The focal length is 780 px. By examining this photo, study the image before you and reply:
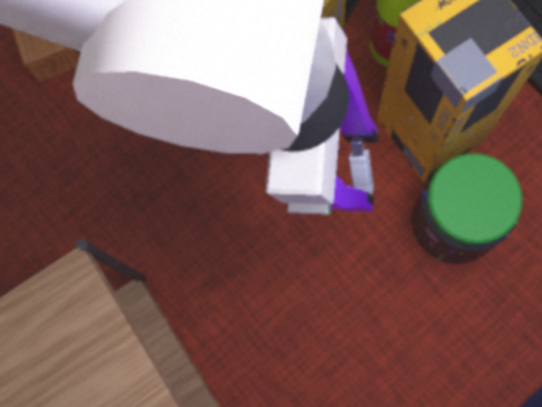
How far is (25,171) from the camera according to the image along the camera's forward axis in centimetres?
73.3

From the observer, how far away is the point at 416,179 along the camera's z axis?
2.324ft

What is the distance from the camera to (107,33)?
0.889 ft

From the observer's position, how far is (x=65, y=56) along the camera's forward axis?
28.46 inches

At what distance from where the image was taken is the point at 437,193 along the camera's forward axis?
601mm

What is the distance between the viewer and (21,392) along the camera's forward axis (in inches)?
19.89

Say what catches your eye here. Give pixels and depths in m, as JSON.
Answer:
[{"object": "box", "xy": [456, 70], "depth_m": 0.502}, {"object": "plug", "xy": [360, 166], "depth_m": 0.556}]

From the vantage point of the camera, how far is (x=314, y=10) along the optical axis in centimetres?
29.7

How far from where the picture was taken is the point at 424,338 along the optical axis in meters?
0.677
